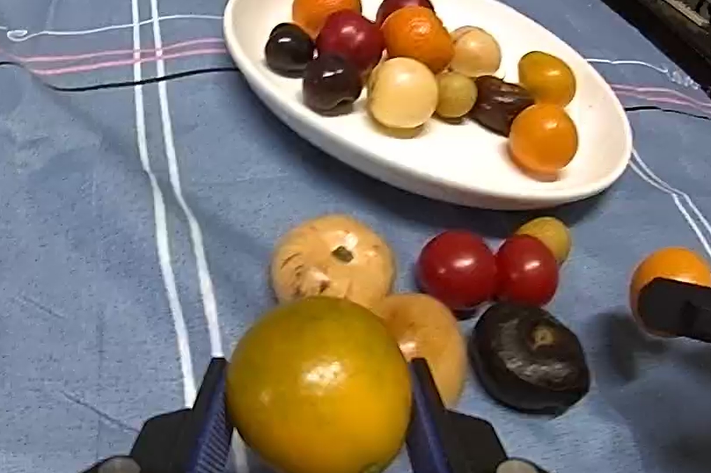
Is the yellow-green fruit @ (318, 374) less than 0.095 m wide? Answer yes or no. Yes
Does the yellow-green fruit @ (318, 374) need to move down or up in the image so that it reaches the dark purple fruit @ (333, 85)? up
From the camera's point of view, does the dark purple fruit @ (333, 85) need to move closer or farther to get to the yellow-green fruit @ (318, 374)? closer
